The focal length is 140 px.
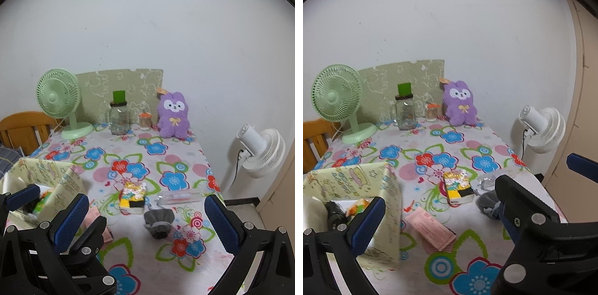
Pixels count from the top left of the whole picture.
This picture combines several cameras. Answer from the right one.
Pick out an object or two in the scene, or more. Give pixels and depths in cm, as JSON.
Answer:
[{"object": "green desk fan", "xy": [335, 100], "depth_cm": 32.3}, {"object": "pale yellow fabric box", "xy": [349, 181], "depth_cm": 20.7}, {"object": "purple plush", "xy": [459, 104], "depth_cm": 56.1}, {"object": "grey drawstring pouch", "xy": [485, 202], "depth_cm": 23.8}, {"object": "pink tissue packet", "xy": [430, 229], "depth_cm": 20.4}, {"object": "yellow cartoon packet", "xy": [458, 186], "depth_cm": 27.4}]

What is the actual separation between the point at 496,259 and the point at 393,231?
0.554ft

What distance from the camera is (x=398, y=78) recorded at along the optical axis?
1.819 feet

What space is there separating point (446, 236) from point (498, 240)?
0.093 m

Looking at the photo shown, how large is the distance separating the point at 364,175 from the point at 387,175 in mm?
59

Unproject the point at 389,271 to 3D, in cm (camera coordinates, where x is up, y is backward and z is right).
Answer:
(-19.1, -13.5, -9.1)

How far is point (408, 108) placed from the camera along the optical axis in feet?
1.658

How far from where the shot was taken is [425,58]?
21.13 inches

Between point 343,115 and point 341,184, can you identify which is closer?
point 341,184

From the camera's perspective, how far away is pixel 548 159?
115.3cm

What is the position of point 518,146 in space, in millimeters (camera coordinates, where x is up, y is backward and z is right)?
(13, -945, 499)

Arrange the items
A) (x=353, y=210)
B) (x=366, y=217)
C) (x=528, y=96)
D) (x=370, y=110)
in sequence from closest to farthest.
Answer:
(x=366, y=217), (x=353, y=210), (x=370, y=110), (x=528, y=96)

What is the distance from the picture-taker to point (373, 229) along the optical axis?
0.242 ft

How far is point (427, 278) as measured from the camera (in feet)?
0.445

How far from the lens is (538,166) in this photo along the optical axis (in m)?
1.187

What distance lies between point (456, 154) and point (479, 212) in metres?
0.195

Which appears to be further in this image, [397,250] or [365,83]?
[365,83]

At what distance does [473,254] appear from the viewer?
0.174 m
